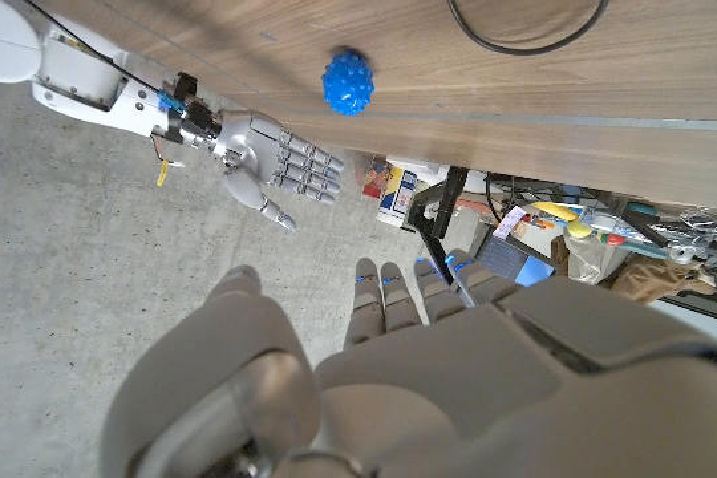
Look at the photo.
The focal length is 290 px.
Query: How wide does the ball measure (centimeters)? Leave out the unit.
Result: 5.2
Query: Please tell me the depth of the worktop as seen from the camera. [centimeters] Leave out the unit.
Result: 20.4
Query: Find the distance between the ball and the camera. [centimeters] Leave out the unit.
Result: 32.4
